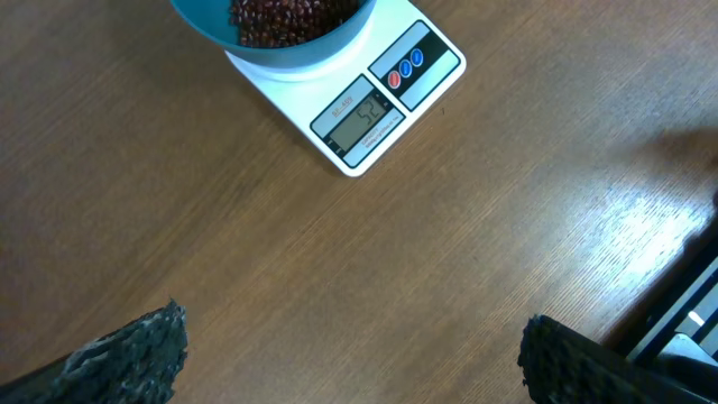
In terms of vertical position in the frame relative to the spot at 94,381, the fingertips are further up.
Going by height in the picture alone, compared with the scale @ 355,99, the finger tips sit lower.
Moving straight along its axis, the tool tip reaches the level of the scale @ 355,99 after 260 millimeters.
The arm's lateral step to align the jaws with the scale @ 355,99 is 4 millimeters left.
